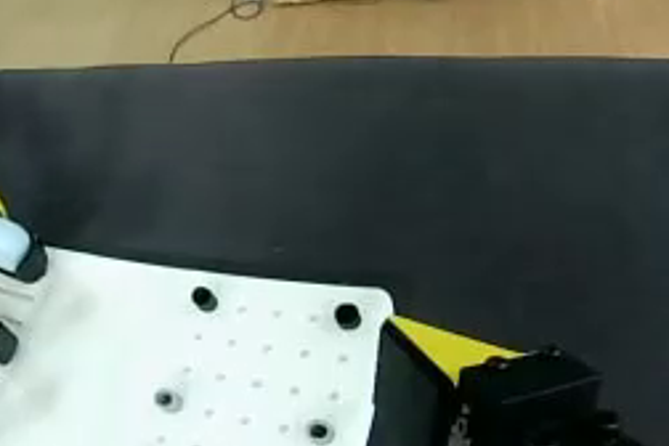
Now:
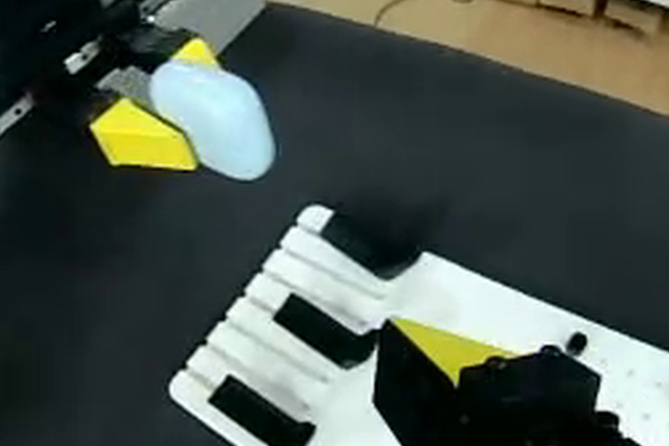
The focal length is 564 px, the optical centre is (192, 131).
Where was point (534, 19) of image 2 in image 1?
[323, 12]
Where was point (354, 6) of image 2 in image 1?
[149, 51]
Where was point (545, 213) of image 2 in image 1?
[184, 185]
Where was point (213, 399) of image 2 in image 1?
out of view
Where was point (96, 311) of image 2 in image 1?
out of view
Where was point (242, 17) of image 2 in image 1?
out of view
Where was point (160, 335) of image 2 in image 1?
out of view
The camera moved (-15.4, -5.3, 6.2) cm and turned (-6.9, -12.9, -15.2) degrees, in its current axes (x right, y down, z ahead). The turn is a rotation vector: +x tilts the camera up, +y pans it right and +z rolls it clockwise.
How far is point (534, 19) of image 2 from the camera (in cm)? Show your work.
Same point in image 1: (323, 12)
Lens distortion: too large to triangulate
Depth ≈ 141.3 cm
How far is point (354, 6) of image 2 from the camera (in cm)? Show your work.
Same point in image 1: (149, 51)
Lens distortion: too large to triangulate
Depth ≈ 174.3 cm
